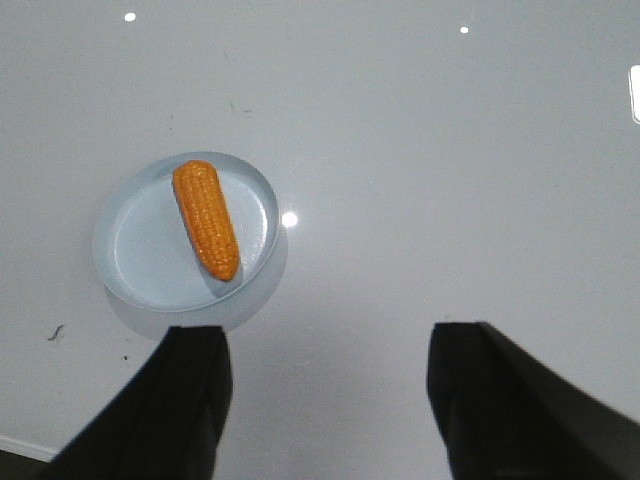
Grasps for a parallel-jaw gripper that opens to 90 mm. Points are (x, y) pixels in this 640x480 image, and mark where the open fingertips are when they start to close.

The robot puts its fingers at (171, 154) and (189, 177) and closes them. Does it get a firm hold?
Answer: Yes

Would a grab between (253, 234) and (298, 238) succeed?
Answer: Yes

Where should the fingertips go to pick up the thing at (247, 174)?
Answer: [[249, 198], [278, 182]]

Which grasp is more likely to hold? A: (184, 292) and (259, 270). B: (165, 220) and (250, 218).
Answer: B

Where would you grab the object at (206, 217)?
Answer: [[179, 236], [242, 216]]

